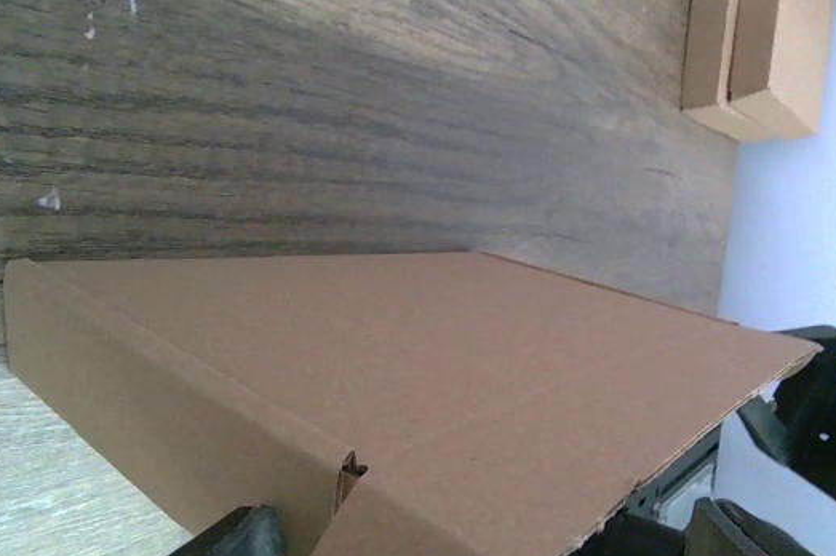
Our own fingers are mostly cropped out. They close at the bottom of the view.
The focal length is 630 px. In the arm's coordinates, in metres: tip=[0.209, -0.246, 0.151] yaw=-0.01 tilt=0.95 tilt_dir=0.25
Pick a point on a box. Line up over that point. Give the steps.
Box: at (441, 417)
Spot straight below the gripper: (82, 367)
Gap right in the image ≈ 0.012 m
Gap up in the image ≈ 0.011 m (measured parallel to the ground, though from here the point appears below the landing spot)
Image right, in the arm's axes = (cos(yaw), sin(yaw)) = (cos(-0.01), sin(-0.01)) = (1.000, -0.010)
Image up, in the arm's axes = (-sin(yaw), cos(yaw)) = (0.010, 1.000)
Move = gap right × image right + gap up × image up = 0.012 × (1.000, -0.010) + 0.011 × (0.010, 1.000) = (0.012, 0.011) m
Target = tip + move = (0.209, -0.246) + (0.012, 0.011) = (0.221, -0.235) m
Distance to move = √(0.012² + 0.011²) = 0.016 m
Already lined up (within 0.02 m)? 0.016 < 0.02, so yes
